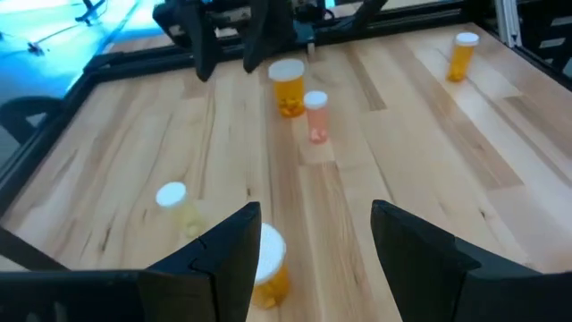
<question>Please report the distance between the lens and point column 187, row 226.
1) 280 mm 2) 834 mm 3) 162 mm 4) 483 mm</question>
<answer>1) 280 mm</answer>
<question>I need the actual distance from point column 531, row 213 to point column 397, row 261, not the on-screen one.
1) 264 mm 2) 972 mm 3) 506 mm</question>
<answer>1) 264 mm</answer>
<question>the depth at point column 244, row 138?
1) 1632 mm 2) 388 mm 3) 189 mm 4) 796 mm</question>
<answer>2) 388 mm</answer>
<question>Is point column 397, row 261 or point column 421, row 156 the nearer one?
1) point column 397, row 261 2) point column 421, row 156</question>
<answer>1) point column 397, row 261</answer>
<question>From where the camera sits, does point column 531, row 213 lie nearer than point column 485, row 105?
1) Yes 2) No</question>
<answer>1) Yes</answer>
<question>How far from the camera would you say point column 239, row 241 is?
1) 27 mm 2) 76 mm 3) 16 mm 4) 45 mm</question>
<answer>2) 76 mm</answer>
